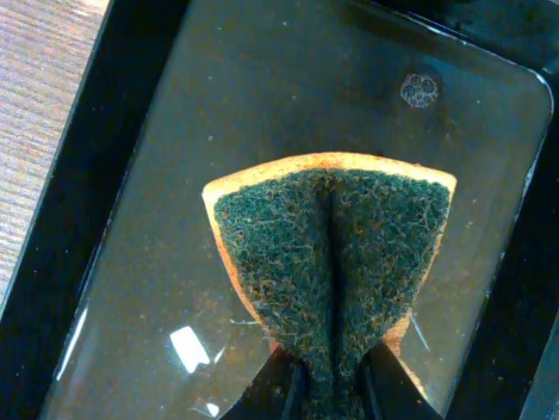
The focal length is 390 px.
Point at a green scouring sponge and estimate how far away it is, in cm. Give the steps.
Pixel: (327, 220)
Opposite edges: (222, 257), (410, 306)
Apparent span = sqrt((410 - 222)**2 + (306 - 257)**2) = 194 px
True span ~ 4.2 cm
Depth = focal length * true span / apparent span = 390 * 4.2 / 194 = 8.4 cm
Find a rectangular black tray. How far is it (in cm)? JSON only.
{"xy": [521, 25], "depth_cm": 15.7}
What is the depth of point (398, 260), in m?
0.084
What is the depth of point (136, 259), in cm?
16.4
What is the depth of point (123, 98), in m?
0.143
